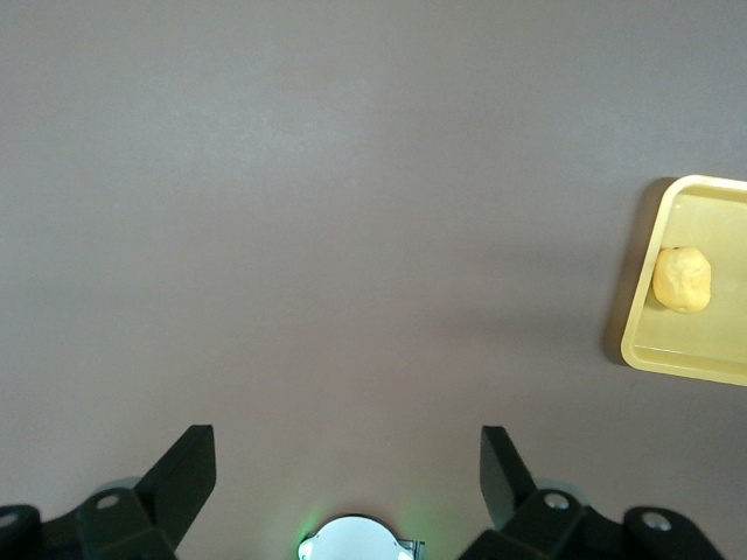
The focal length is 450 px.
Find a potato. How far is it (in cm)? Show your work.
Location: (681, 280)
Endpoints: (679, 311), (683, 247)
Size in the image = sqrt((683 - 679)**2 + (311 - 247)**2) = 64 px
Real size ~ 8.2 cm
Depth = focal length * real size / size in the image = 450 * 8.2 / 64 = 57.7 cm
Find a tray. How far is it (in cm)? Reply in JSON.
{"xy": [700, 349], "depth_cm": 61.8}
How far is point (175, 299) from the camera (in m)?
0.658
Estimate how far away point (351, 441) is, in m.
0.688
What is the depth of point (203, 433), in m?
0.144
